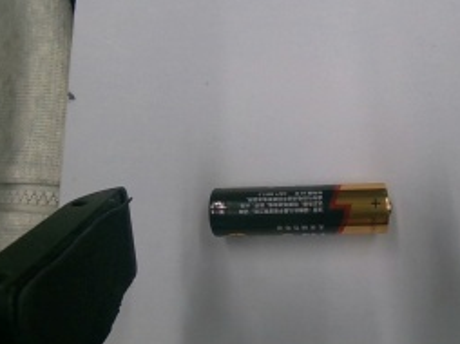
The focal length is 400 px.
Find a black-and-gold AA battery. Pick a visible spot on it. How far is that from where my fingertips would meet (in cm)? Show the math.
Where the fingertips would meet: at (318, 198), depth ≈ 11.2 cm
Black-and-gold AA battery: at (343, 209), depth ≈ 10.6 cm
Ahead = object depth − fingertip depth = 10.6 − 11.2 = -0.6 cm
Right of the fingertips ≈ 0.6 cm
Down from the fingertips ≈ 0.2 cm
Distance = √(ahead² + right² + down²) = √((-0.6)² + 0.6² + 0.2²) = 0.9 cm
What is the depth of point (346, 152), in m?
0.123
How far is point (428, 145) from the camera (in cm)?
12.1
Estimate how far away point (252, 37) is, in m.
0.133
